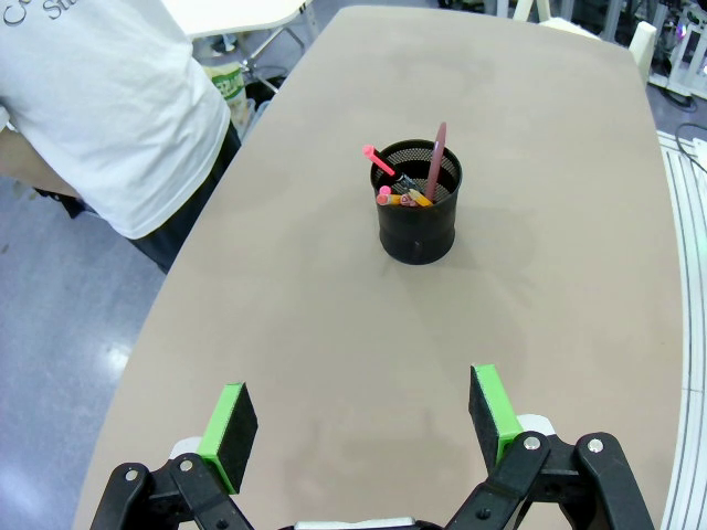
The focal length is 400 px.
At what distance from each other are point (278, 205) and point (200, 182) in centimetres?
25.6

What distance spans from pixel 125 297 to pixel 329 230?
1.548 m

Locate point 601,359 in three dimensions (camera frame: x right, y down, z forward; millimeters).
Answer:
(244, 83, 341)

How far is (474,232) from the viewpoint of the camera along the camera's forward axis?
16.82 inches

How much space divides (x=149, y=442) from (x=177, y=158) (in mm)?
434

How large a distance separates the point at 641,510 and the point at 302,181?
48.5cm

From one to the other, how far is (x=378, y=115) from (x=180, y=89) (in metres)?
0.315

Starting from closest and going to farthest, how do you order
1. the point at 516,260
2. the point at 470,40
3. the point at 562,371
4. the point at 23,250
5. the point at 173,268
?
the point at 562,371 < the point at 516,260 < the point at 173,268 < the point at 470,40 < the point at 23,250

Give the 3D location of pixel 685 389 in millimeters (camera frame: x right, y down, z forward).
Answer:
(469, 161, 415)

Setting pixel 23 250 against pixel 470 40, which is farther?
pixel 23 250

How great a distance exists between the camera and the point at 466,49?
58.9cm

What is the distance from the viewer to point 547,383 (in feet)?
1.121

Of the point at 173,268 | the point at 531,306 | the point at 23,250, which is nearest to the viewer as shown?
the point at 531,306

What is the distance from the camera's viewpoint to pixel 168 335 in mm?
423

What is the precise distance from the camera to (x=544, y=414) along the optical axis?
329 millimetres

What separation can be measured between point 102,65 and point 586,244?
2.117 ft

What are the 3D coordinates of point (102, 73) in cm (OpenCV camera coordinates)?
(-34.0, -27.1, 41.2)

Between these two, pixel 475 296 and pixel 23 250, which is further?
pixel 23 250

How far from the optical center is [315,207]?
47.3cm

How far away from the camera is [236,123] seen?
65.50 inches

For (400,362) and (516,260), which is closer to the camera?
(400,362)

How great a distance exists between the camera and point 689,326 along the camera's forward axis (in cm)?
45.5

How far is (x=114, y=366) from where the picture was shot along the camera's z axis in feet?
4.817
